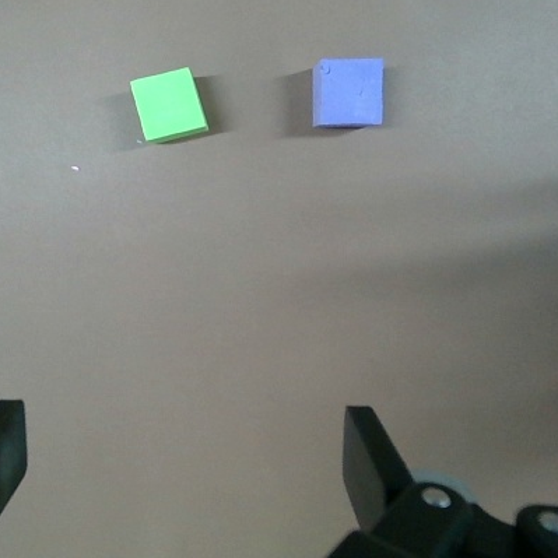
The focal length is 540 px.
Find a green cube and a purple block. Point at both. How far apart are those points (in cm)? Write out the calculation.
Green cube: pixel (167, 99), depth ≈ 52.4 cm
Purple block: pixel (347, 86), depth ≈ 51.7 cm
Gap across the image ≈ 17.3 cm
Depth gap = 52.4 − 51.7 = 0.7 cm
Straight-line distance = √(gap across the image² + depth gap²) = √(17.3² + 0.7²) = 17.3 cm
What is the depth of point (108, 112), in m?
0.586
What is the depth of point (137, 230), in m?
0.601
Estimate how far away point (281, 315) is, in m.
0.608
